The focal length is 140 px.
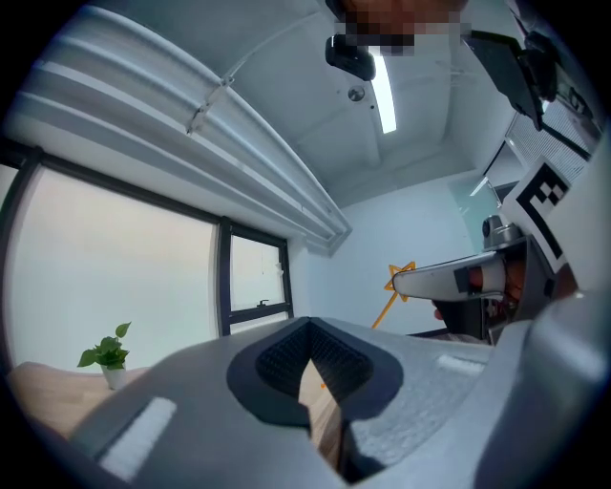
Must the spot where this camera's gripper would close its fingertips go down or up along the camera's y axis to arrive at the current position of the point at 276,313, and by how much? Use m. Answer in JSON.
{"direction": "down", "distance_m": 0.682}

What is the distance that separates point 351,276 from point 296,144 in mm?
2280

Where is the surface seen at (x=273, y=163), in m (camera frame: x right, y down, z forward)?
(-0.254, -0.633, 1.019)

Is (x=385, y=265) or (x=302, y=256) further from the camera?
(x=385, y=265)

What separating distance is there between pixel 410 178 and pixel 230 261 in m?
2.882

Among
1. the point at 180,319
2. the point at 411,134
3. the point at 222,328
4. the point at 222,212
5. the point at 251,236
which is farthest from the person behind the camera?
the point at 411,134

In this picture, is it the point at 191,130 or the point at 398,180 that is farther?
the point at 398,180

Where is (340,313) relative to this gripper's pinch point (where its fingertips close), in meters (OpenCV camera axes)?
(0.536, 1.046, 2.029)

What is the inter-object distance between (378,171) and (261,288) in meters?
2.754

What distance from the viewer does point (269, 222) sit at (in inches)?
56.85

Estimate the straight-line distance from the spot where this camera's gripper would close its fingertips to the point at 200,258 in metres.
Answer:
1.206

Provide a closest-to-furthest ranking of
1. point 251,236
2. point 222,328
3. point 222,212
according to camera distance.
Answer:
point 222,328 < point 222,212 < point 251,236

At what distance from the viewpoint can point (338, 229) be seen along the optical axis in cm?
237.8

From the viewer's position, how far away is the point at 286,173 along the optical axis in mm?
1126

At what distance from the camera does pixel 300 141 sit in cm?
196.5

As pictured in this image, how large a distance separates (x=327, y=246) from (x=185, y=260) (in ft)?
6.946

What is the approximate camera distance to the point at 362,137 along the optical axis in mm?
1920

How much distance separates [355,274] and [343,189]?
1646 mm

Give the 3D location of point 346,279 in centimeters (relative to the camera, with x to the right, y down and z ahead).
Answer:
(64.5, 55.8, 225.4)

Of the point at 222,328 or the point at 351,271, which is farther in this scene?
the point at 351,271

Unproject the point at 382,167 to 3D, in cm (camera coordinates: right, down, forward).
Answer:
(143.2, -146.0, 233.7)

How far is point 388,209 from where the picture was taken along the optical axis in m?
2.128

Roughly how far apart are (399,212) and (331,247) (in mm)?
1275

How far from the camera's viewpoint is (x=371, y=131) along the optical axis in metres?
1.749

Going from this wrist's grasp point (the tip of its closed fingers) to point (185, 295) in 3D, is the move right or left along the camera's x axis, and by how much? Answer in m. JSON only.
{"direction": "left", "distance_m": 0.854}

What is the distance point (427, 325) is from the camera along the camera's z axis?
4.786 ft

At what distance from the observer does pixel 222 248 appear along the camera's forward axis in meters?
1.116
